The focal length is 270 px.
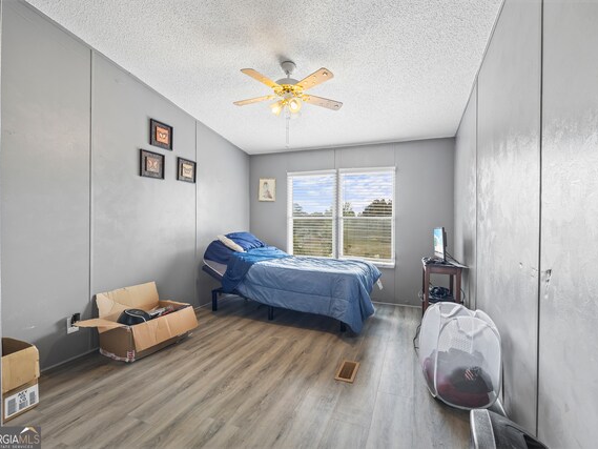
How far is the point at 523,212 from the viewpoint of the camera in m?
1.38

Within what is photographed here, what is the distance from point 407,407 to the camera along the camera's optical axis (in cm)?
184

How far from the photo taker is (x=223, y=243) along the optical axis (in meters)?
4.04

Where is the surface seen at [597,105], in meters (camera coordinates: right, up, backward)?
(0.97, 0.39, -0.82)

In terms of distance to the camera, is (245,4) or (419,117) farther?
(419,117)

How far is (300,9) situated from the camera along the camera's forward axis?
75.6 inches

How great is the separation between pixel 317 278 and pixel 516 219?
2138 mm

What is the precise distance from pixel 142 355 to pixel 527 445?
2.86 metres

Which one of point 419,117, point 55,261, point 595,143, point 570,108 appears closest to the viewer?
point 595,143

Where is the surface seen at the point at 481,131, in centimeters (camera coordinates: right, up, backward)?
(164, 82, -230)

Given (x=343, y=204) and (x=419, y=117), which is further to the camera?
(x=343, y=204)

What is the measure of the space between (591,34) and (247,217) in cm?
505

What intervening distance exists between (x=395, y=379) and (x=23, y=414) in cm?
265

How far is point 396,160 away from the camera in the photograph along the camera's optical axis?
443cm

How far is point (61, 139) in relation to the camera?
245 cm

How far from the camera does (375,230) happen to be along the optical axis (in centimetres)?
461

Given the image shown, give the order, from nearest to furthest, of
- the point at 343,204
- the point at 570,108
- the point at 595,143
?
1. the point at 595,143
2. the point at 570,108
3. the point at 343,204

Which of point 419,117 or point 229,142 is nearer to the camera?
point 419,117

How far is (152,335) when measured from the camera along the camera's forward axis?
257 cm

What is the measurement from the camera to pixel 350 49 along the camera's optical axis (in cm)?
229

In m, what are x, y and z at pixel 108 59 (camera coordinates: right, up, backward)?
(-1.91, 1.67, -2.77)

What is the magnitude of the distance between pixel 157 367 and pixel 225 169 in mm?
3207

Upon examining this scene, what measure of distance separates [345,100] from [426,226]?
7.95 ft
